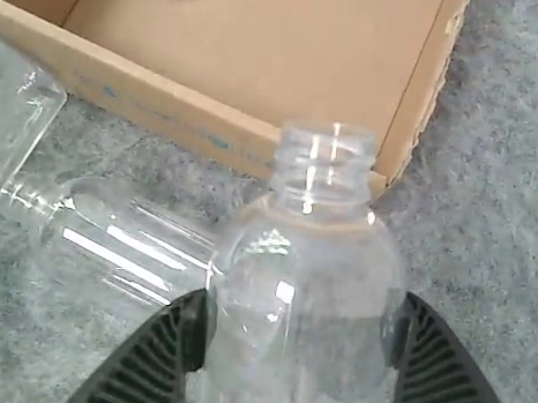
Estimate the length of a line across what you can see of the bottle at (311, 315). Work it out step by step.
Physical span ≈ 4.7 cm
Edges: (211, 306), (396, 324)
Apparent span = √((396 - 211)² + (324 - 306)²) = 186 px
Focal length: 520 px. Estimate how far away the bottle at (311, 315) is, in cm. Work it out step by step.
Distance from the camera = focal length × physical span / apparent span = 520 × 4.7 / 186 = 13.1 cm
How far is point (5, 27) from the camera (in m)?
0.198
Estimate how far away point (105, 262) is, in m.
0.223
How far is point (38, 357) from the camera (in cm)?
20.7
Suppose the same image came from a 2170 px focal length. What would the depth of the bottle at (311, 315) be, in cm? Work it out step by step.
Distance from the camera = focal length × physical span / apparent span = 2170 × 4.7 / 186 = 54.8 cm
